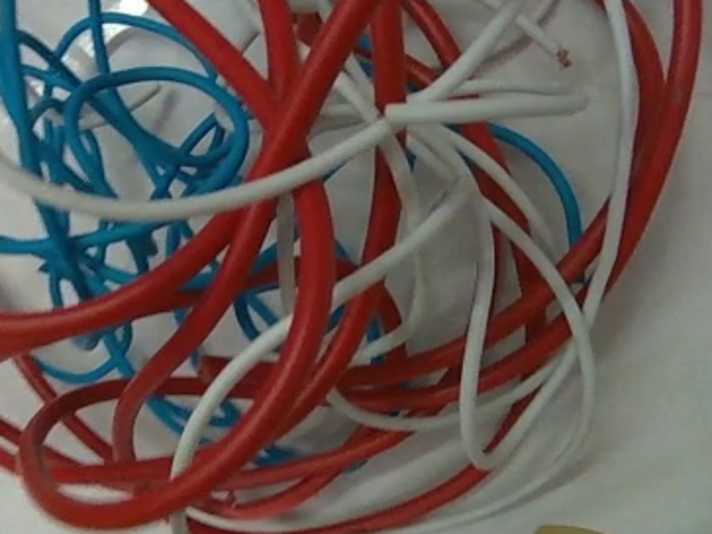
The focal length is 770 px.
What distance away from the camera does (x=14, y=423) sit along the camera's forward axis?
0.148 metres

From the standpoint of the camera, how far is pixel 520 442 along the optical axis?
0.125 m

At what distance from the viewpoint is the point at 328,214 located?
7.2cm

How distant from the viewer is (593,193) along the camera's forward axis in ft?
0.392

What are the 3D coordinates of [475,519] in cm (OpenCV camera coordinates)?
(1.9, 4.1, 12.7)

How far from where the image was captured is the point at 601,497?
123 millimetres

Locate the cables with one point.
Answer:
(279,214)

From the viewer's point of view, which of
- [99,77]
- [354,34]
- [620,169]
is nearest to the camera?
[354,34]

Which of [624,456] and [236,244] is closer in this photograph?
[236,244]

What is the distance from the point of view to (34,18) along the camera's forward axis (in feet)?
0.455

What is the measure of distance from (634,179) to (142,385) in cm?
7.0

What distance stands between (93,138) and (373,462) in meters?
0.076

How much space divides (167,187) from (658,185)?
0.235 ft

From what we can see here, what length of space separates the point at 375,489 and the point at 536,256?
49 mm

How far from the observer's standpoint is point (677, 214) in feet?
0.384

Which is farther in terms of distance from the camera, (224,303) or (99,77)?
(99,77)

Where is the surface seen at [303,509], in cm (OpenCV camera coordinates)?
(-0.9, 4.3, 13.5)

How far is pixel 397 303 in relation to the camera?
0.122m
